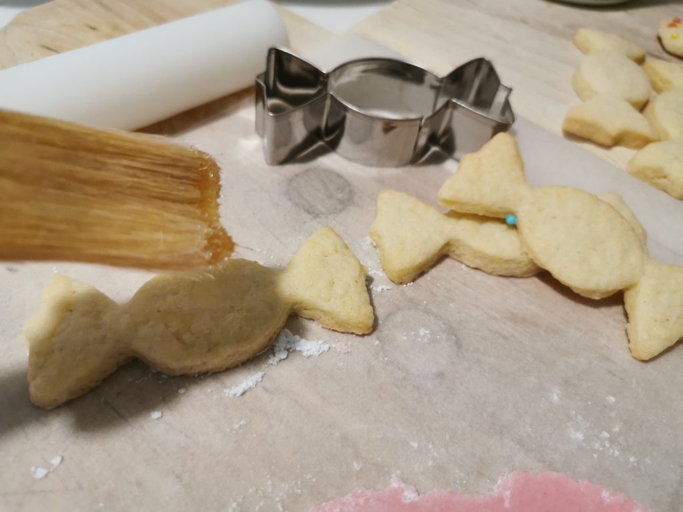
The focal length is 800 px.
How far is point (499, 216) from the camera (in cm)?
23.6
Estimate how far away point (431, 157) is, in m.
0.270
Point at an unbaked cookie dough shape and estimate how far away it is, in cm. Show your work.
Location: (191, 317)
Edges: (29, 353), (363, 279)
Size in the image = √((363 − 29)² + (353 − 279)²) = 342 px
Actual size ≈ 8.8 cm
Distance from the camera = focal length × actual size ÷ size in the image = 800 × 8.8 ÷ 342 = 20.6 cm
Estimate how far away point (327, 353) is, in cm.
21.7
